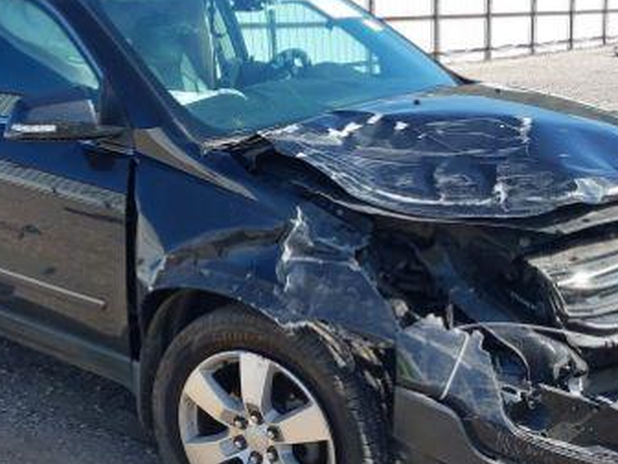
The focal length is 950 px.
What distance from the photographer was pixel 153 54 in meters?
3.58

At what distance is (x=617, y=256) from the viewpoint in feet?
10.2

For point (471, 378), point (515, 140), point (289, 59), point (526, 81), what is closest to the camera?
point (471, 378)

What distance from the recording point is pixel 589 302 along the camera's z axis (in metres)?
2.95

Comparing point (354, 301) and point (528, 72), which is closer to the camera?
point (354, 301)

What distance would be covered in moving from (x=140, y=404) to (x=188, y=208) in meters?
0.80

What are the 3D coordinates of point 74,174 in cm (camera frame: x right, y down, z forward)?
(-87, -21, 348)

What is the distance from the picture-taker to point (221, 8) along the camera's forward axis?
13.3 ft

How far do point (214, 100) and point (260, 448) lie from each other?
1.29 meters

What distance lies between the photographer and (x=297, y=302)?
2894 millimetres

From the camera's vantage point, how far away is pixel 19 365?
15.3 ft

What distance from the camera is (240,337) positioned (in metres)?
3.05

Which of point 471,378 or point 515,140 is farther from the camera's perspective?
point 515,140

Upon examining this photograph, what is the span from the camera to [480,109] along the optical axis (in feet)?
11.8

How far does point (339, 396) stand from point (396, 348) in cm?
24

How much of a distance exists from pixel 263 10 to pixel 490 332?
2066mm

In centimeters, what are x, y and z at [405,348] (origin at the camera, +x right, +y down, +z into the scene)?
(28, 34, 277)

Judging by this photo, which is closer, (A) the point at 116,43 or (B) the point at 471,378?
(B) the point at 471,378

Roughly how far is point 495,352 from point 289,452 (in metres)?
0.76

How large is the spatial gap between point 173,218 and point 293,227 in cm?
47

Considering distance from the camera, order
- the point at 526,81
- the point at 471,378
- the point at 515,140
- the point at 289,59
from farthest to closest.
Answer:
the point at 526,81, the point at 289,59, the point at 515,140, the point at 471,378

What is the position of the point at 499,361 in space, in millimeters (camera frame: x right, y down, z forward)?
(559, 383, 2839)

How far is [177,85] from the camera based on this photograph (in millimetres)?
3512
